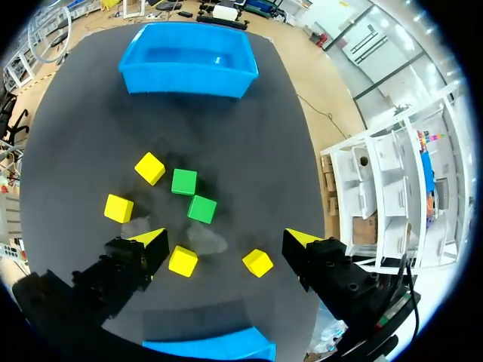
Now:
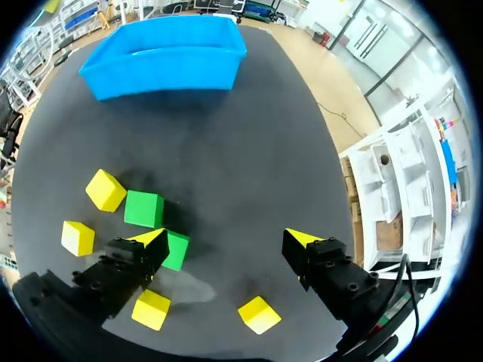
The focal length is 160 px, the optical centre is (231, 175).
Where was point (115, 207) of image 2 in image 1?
[155, 182]
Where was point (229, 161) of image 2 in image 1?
[239, 152]
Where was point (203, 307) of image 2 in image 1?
[218, 257]
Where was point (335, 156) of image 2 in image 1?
[312, 154]
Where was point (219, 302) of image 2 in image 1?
[230, 252]
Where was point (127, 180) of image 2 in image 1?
[165, 161]
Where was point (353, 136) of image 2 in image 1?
[337, 135]
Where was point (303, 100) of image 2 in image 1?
[293, 110]
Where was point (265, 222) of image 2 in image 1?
[261, 195]
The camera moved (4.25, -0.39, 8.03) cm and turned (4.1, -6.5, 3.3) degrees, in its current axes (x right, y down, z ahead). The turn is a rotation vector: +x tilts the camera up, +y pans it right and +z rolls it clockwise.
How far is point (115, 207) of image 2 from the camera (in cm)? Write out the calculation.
Match in image 1: (155, 182)
Lens distortion: too large to triangulate
Estimated depth ≈ 13.4 cm
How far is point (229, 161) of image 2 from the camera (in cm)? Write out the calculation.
Match in image 1: (239, 152)
Lens distortion: small
With the camera's turn undone = (239, 152) rotated by (-4.1, 6.5, -3.3) degrees = (256, 162)
Shift in x = 256 - 229 = 27 px
Pixels from centre = 256 - 231 = 25 px
Depth = (focal length * move right - pixels from centre * move ahead) / shift = (160 * 4.25 - 25 * 8.03) / 27 = (680 - 200.75) / 27 = 479.25 / 27 = 17.8 cm
